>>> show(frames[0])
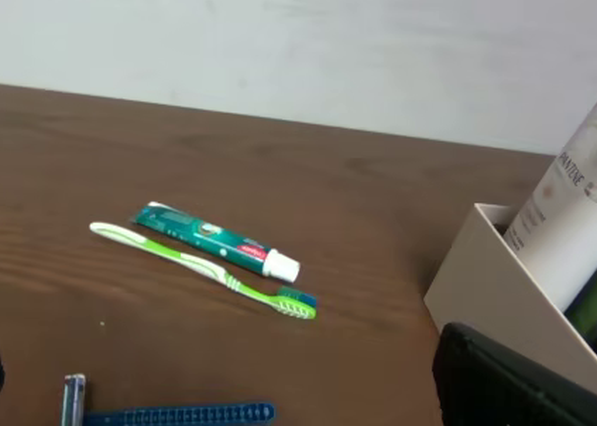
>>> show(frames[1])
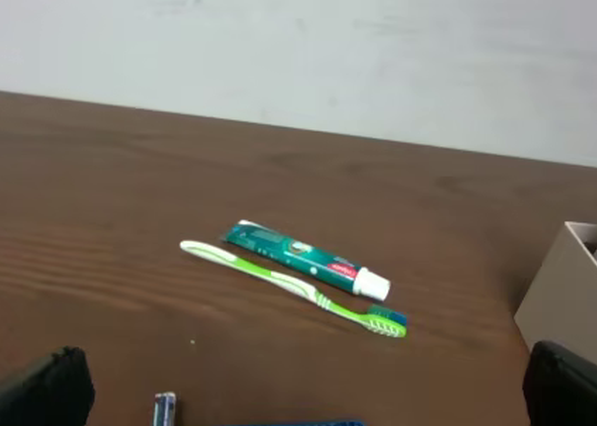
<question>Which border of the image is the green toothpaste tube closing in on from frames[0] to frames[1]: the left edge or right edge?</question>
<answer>Right edge</answer>
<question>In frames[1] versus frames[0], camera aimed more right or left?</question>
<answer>Left</answer>
